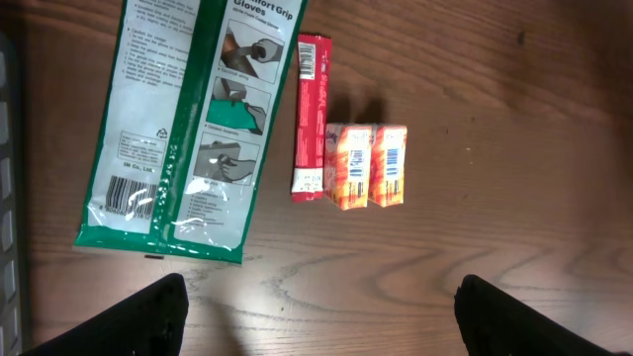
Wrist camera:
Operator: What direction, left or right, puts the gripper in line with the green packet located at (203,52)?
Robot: Left.
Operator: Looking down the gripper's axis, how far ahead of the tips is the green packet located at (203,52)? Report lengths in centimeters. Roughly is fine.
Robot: 21 cm.
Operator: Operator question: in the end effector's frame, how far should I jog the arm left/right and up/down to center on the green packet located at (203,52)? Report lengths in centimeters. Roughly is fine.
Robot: Left by 9 cm, then up by 5 cm.
